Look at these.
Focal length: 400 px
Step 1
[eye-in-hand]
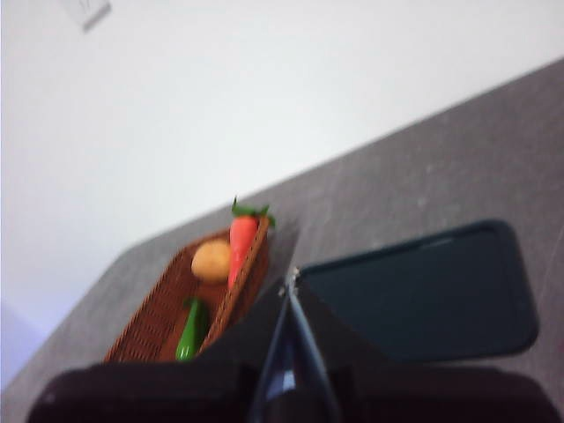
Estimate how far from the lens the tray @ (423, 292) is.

The tray @ (423, 292) sits about 15.6 inches away.

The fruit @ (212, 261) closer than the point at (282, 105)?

Yes

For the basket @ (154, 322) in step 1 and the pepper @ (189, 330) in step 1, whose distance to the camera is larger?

That's the basket.

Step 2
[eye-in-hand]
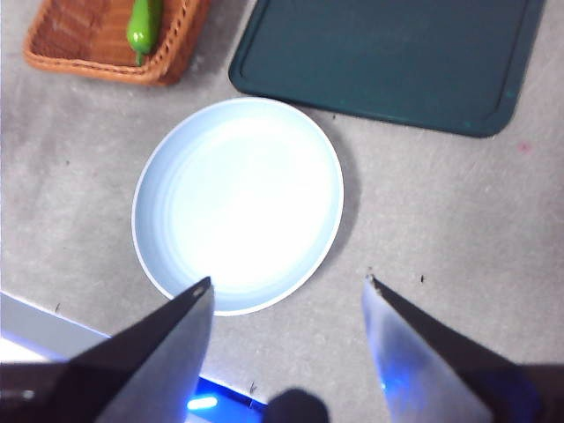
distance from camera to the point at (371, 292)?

The depth is 4.7 inches.

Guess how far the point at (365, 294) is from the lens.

The point at (365, 294) sits about 5.0 inches away.

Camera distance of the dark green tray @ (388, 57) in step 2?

Roughly 14.5 inches.

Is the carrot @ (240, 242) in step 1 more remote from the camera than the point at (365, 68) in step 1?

No

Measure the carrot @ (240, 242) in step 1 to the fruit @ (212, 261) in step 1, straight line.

Looks like 2.1 inches.

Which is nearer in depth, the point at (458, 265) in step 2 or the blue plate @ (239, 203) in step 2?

The point at (458, 265) in step 2 is the nearer one.

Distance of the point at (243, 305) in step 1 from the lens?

About 20.1 inches.

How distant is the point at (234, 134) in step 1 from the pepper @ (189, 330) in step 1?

18.1 inches or so.

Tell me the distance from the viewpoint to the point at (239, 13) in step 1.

Around 27.6 inches.

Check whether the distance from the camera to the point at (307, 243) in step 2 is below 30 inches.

Yes

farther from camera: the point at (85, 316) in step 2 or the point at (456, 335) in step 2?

The point at (85, 316) in step 2, by depth.

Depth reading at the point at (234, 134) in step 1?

Roughly 32.8 inches from the viewpoint.

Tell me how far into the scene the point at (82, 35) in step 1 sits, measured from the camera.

30.8 inches.

